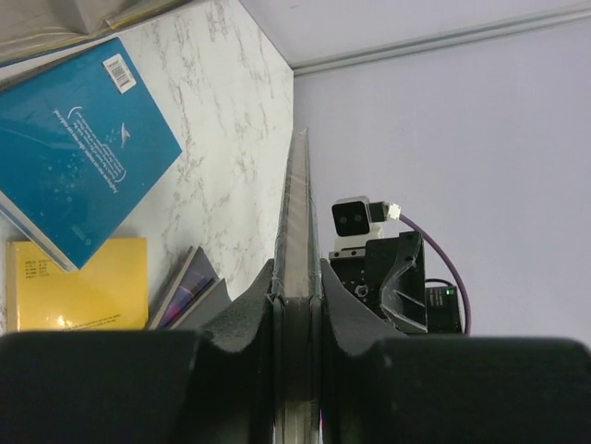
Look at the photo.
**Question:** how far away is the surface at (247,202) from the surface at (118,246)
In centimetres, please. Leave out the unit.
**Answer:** 32.7

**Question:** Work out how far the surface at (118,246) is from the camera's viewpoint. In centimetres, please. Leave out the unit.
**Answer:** 40.4

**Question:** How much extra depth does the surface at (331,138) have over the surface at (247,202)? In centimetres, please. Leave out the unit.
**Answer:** 24.4

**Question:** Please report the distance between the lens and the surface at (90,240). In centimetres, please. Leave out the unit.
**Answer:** 34.5

